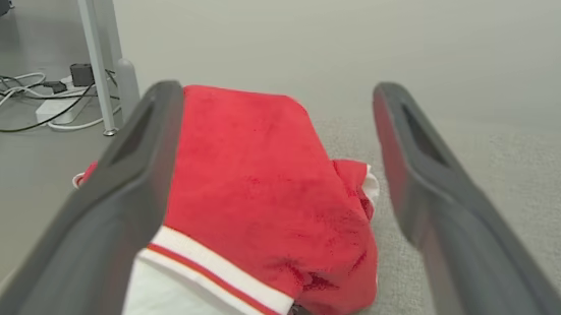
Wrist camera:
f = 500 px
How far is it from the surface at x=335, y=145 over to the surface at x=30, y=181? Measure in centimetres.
That's roughly 90.9cm.
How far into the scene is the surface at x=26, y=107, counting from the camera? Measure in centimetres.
140.8cm from the camera.
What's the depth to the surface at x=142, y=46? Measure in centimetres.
The camera is 95.5cm from the surface at x=142, y=46.
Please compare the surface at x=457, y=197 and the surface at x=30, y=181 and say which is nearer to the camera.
The surface at x=457, y=197 sits closer.
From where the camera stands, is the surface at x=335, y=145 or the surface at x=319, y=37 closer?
the surface at x=335, y=145
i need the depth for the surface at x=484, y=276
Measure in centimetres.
It's roughly 6.7cm from the lens.
